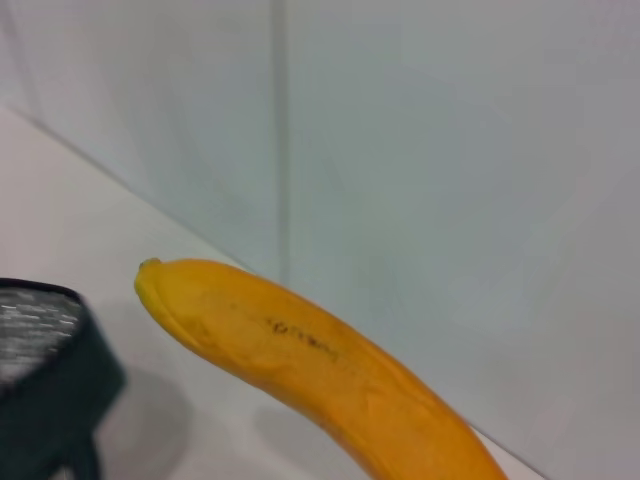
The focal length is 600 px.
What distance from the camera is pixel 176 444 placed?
0.407 meters

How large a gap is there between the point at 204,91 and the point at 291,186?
0.288 ft

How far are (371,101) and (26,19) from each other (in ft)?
1.147

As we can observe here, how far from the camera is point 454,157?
308 mm

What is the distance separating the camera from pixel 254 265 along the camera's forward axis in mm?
523

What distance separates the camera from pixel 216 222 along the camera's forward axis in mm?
519

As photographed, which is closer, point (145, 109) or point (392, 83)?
point (392, 83)

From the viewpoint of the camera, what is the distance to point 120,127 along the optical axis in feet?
1.718

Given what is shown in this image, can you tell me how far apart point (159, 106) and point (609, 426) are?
0.374 m

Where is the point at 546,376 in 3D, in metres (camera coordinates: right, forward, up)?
(0.129, 0.357, -0.079)

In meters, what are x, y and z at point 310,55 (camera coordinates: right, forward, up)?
(-0.009, 0.333, 0.102)

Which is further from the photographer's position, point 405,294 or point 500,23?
point 405,294

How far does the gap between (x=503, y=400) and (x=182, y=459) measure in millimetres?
214

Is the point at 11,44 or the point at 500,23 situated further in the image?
the point at 11,44

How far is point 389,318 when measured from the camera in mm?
434

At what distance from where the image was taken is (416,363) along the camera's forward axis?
44.5 centimetres

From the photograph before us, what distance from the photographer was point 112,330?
476mm

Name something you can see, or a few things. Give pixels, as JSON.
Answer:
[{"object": "banana", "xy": [321, 369]}]
